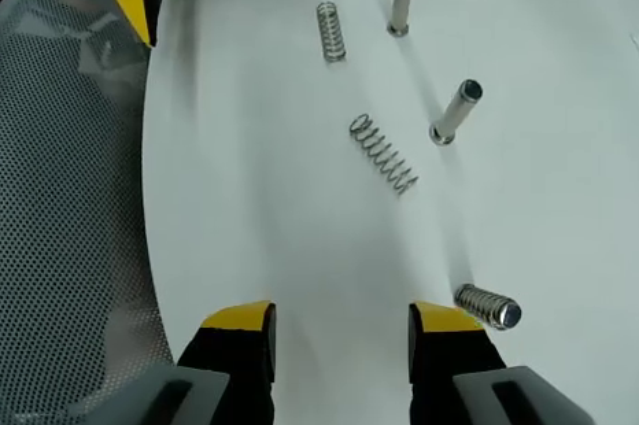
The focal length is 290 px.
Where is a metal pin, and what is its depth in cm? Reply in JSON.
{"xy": [468, 95], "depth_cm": 12.0}
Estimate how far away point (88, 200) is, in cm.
16.3
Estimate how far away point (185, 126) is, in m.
0.193
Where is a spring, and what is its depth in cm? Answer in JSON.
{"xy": [365, 130], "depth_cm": 17.9}
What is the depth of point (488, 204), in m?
0.161
